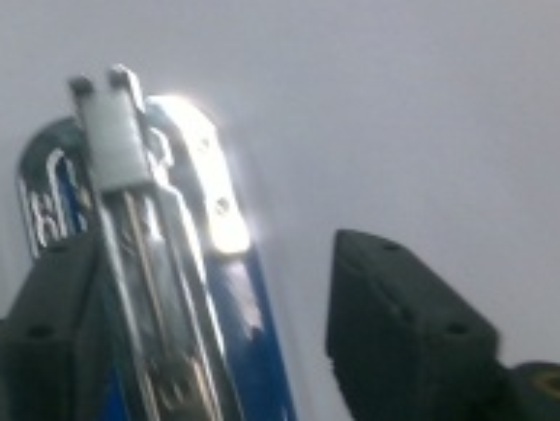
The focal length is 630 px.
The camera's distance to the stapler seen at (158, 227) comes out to 13.7 cm.
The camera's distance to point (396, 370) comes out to 8.1 cm.
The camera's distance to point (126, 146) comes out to 13.9 cm.
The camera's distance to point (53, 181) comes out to 15.2 cm.
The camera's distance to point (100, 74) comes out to 18.2 cm.
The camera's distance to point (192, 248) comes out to 14.0 cm.
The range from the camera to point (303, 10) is 19.7 cm.
